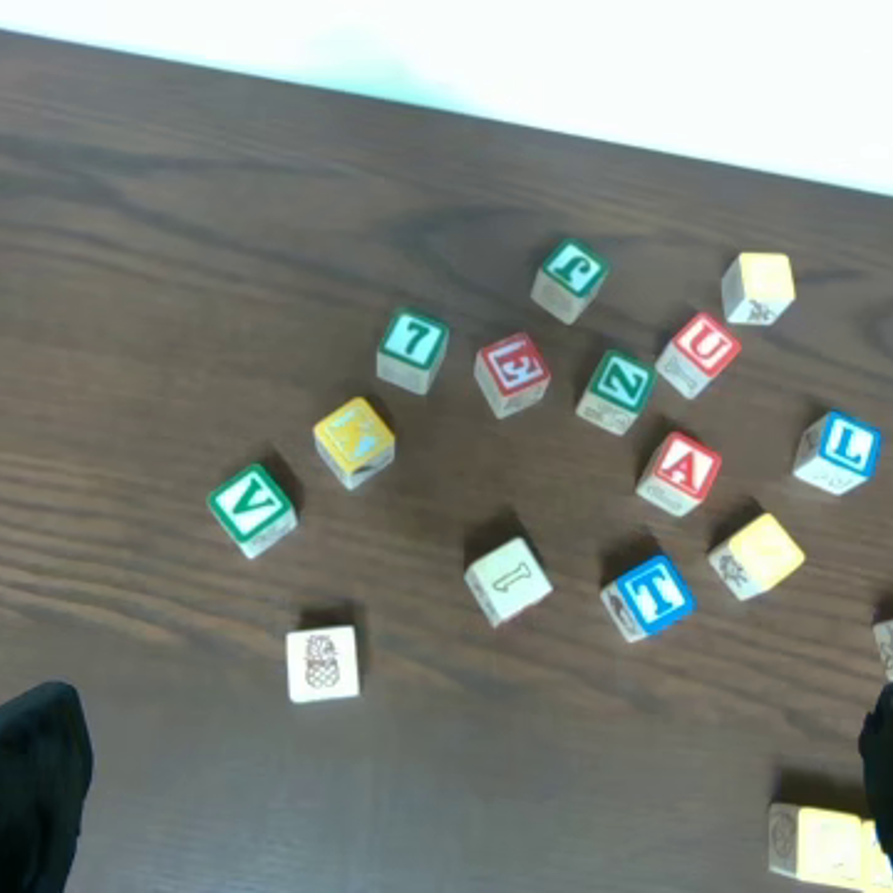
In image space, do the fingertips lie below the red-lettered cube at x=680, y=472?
Yes.

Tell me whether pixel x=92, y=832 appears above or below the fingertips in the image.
Below.

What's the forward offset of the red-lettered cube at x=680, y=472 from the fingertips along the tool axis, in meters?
0.295 m.

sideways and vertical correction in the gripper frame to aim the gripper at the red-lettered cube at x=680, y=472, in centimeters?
Right by 10.9 cm; down by 12.1 cm.

